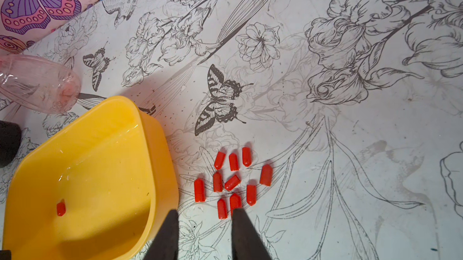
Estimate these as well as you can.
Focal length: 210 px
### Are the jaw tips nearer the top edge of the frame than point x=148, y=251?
Yes.

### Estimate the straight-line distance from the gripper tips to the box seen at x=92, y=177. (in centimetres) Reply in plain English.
Around 29 centimeters to the box.

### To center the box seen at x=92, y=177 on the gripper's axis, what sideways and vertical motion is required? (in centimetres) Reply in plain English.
It's 17 centimeters to the left and 15 centimeters down.

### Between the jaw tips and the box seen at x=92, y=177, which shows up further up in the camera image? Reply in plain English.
The box seen at x=92, y=177 is further up in the camera image.

